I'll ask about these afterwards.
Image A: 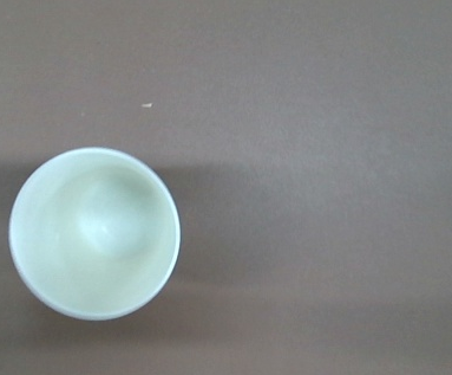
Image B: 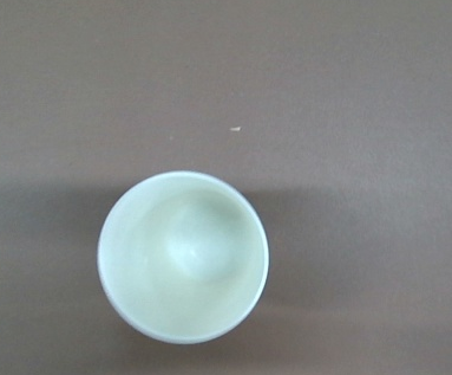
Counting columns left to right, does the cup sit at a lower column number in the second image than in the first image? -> no
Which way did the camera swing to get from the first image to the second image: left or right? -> left
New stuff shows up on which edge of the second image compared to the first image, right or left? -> left
